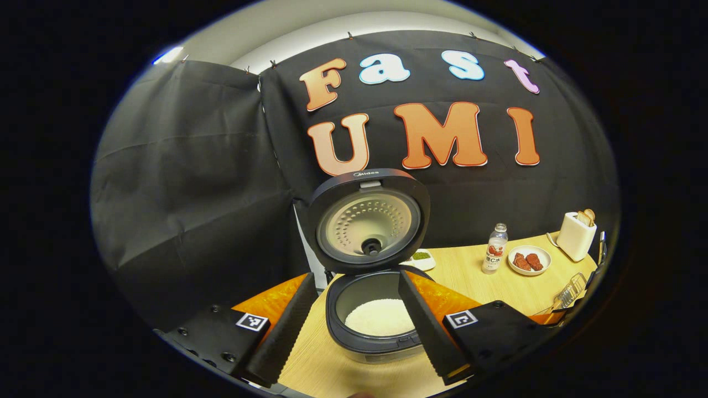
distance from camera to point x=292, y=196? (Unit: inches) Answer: Roughly 41.6 in
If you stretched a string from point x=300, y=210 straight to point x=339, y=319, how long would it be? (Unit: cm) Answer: Roughly 90.2 cm
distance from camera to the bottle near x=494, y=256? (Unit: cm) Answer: Roughly 39.4 cm
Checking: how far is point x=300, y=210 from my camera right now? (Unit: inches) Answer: Roughly 42.3 in
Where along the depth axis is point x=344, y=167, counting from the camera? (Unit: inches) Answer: Roughly 32.3 in
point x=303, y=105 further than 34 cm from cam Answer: Yep
